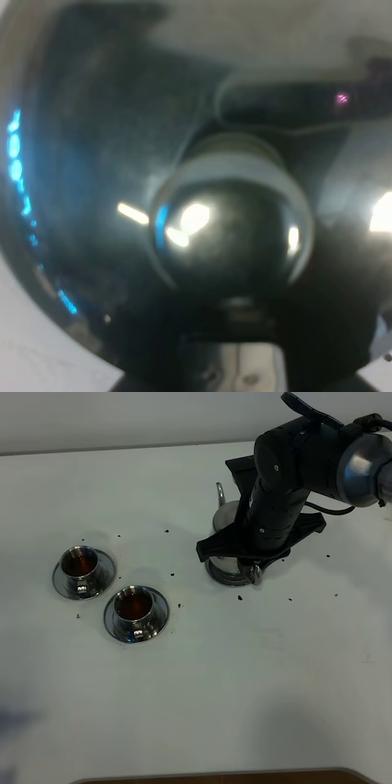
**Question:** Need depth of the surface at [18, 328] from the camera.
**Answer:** 194 mm

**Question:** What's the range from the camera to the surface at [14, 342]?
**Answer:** 195 mm

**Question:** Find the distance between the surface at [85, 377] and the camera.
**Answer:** 194 mm

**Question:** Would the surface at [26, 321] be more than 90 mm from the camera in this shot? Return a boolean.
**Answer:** true

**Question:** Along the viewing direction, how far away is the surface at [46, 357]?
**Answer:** 194 mm

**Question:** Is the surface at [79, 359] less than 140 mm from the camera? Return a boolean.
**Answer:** false

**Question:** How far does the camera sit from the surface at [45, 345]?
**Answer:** 194 mm

